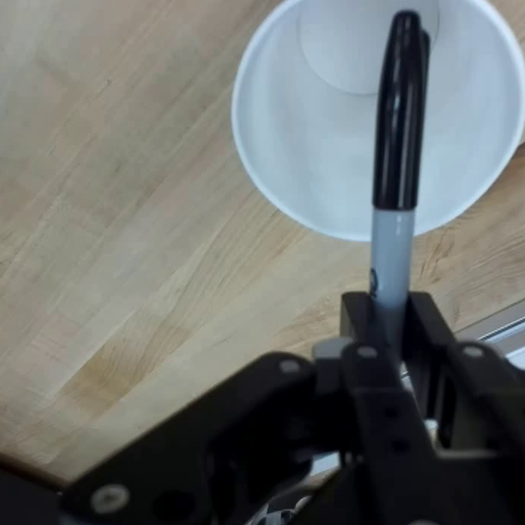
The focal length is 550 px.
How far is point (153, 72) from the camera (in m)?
0.276
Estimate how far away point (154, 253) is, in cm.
35.3
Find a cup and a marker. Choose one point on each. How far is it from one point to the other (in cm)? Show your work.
Cup: pixel (307, 78), depth ≈ 25.6 cm
Marker: pixel (401, 100), depth ≈ 14.4 cm
Offset across the image ≈ 5.0 cm
Depth offset = 25.6 - 14.4 = 11.2 cm
Distance = √(offset across the image² + depth offset²) = √(5.0² + 11.2²) = 12.3 cm
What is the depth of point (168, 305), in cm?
38.3
